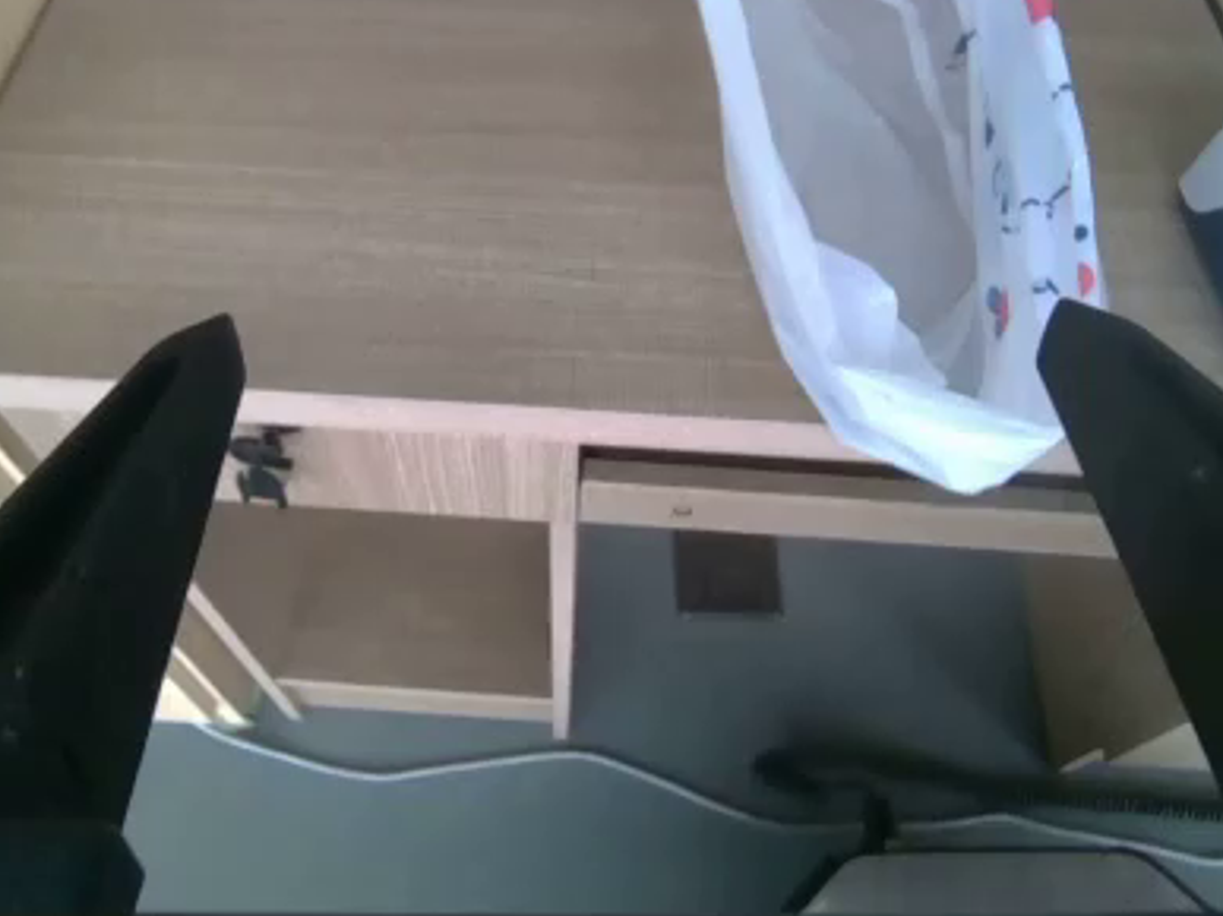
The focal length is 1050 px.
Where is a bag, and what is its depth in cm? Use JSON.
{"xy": [895, 83], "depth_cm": 52.9}
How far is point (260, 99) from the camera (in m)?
0.549
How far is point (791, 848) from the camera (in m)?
1.011
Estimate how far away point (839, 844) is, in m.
1.013
